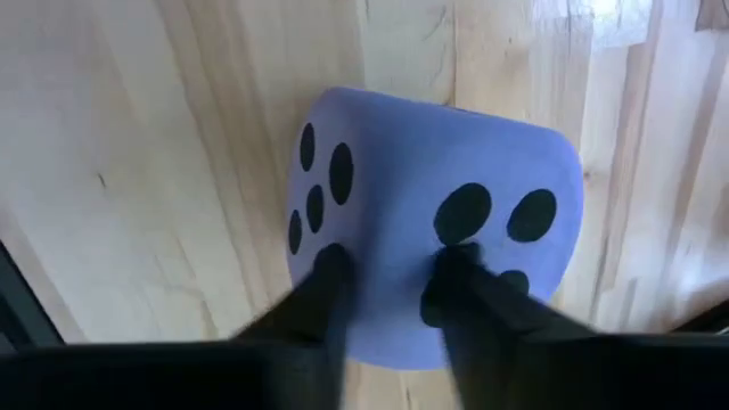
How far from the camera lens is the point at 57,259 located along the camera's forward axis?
0.479 ft

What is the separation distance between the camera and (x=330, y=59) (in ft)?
0.511

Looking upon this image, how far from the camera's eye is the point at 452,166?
88 millimetres

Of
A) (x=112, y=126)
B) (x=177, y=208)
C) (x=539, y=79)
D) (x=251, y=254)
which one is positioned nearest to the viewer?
(x=112, y=126)

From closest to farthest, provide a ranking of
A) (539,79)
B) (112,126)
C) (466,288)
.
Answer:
(466,288), (112,126), (539,79)

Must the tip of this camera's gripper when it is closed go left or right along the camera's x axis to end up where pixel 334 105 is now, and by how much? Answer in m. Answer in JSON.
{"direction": "left", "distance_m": 0.020}

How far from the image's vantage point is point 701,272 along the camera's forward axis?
15.06 inches

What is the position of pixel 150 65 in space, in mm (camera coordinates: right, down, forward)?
(-75, -49, 131)

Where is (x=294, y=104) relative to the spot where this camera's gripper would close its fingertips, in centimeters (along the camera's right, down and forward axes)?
(-3.9, -6.0, 4.8)

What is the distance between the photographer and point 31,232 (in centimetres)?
13.9

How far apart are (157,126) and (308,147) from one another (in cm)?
5.8

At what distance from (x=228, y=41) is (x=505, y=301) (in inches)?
5.06

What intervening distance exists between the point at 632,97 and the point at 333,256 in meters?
0.246

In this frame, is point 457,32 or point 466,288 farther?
point 457,32

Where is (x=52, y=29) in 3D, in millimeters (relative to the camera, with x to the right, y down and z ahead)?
(-97, -55, 116)

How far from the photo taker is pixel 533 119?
0.214 m

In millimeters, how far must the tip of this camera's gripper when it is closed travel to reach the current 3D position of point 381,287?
18

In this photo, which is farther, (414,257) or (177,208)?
(177,208)

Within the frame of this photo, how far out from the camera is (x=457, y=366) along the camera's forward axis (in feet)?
0.274

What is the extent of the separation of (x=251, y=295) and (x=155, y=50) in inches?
4.56

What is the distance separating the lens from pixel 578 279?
300mm

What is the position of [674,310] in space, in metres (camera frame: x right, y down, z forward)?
(0.330, 0.112, 0.391)

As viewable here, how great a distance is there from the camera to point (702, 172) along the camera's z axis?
1.015 ft

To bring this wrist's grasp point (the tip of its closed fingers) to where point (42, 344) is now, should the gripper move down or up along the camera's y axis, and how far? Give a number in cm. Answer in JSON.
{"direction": "down", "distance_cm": 4.1}

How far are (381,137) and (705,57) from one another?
0.291 meters

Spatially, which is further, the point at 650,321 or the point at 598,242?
the point at 650,321
